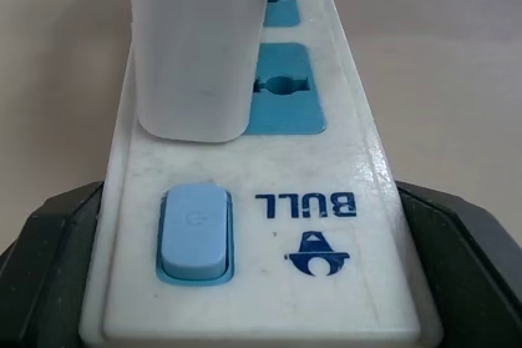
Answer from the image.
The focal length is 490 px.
Input: Which way do you tap the pale blue switch, left or right in this view, to close the gap between it and the power strip? Answer in JSON.
Output: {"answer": "right"}
Input: Which way should I push the power strip to get it closer to the pale blue switch: right or left, from the camera's view? Answer in JSON.
Output: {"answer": "left"}
